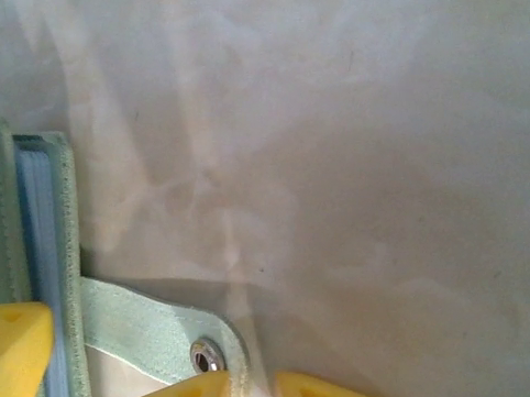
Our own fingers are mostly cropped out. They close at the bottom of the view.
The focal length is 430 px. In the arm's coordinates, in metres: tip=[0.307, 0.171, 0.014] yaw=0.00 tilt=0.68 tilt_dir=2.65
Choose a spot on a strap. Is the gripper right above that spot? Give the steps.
Strap: at (141, 329)
Going straight down, the gripper lands at: (262, 385)
Gap right in the picture ≈ -0.039 m
Gap up in the picture ≈ 0.005 m
Picture right, in the arm's axes = (cos(yaw), sin(yaw)) = (cos(0.00), sin(0.00)) = (1.000, 0.000)
Picture up, in the arm's axes = (-sin(yaw), cos(yaw)) = (0.000, 1.000)
Move = gap right × picture right + gap up × picture up = -0.039 × (1.000, 0.000) + 0.005 × (0.000, 1.000) = (-0.039, 0.005) m
Target = tip + move = (0.307, 0.171) + (-0.039, 0.005) = (0.268, 0.176) m
Length of the move = √((-0.039)² + 0.005²) = 0.039 m
Lined up (within 0.02 m)? 0.039 ≥ 0.02, so no
